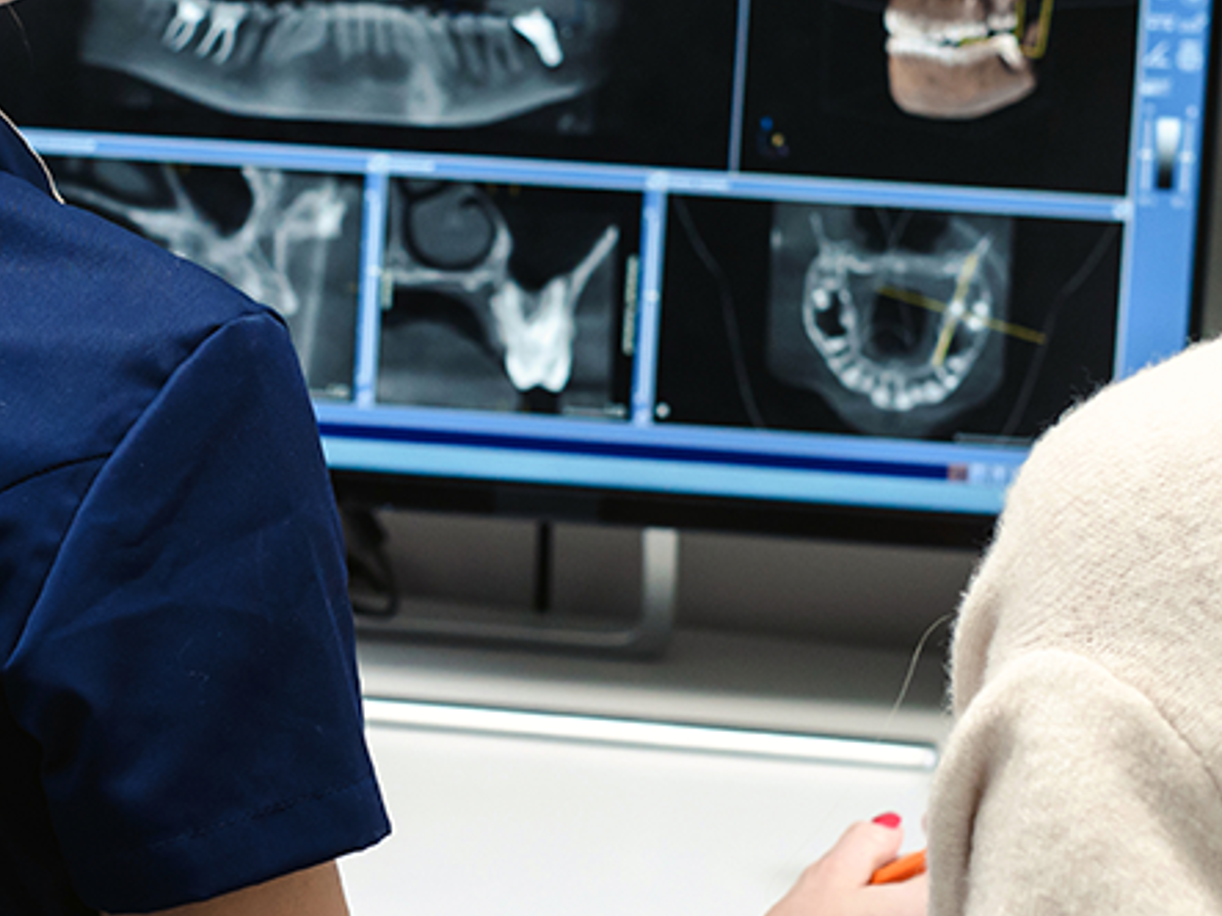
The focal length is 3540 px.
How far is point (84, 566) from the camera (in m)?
0.857
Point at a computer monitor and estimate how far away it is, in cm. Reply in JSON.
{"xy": [655, 125], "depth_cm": 143.8}
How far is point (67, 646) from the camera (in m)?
0.855
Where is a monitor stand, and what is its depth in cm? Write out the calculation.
Location: (547, 622)
Opposite edges: (354, 630), (679, 600)
Size in the image = sqrt((679 - 354)**2 + (630 - 600)**2) = 326 px
Actual size ~ 13.9 cm
Distance from the camera = focal length * actual size / size in the image = 3540 * 13.9 / 326 = 150.9 cm
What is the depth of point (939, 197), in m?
1.425
